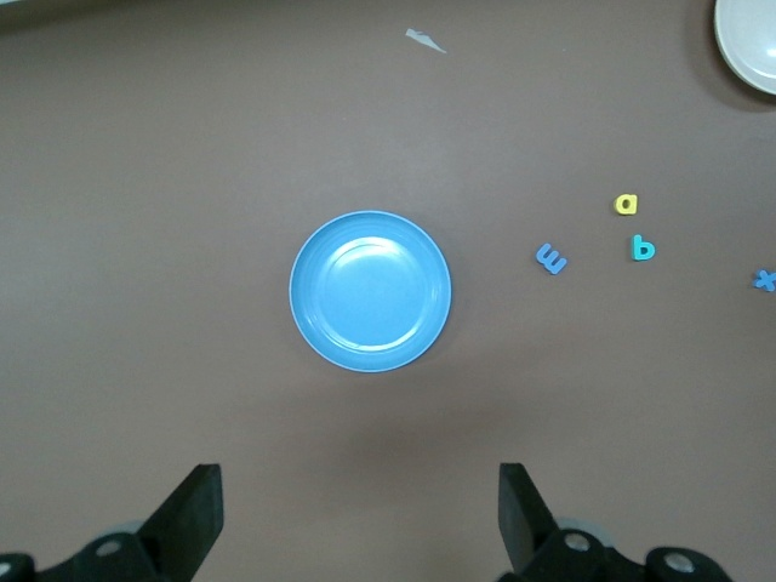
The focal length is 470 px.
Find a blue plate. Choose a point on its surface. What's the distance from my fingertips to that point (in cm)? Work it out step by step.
Where the fingertips would meet: pixel (362, 473), depth ≈ 16.4 cm
Blue plate: pixel (370, 291), depth ≈ 59.1 cm
Forward = object depth - fingertip depth = 59.1 - 16.4 = 42.7 cm
Right of the fingertips ≈ -1.6 cm
Down from the fingertips ≈ -6.8 cm
Distance = √(forward² + right² + down²) = √(42.7² + (-1.6)² + (-6.8)²) = 43.3 cm
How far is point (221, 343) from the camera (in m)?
0.607
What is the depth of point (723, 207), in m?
0.581
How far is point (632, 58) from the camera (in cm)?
57.0
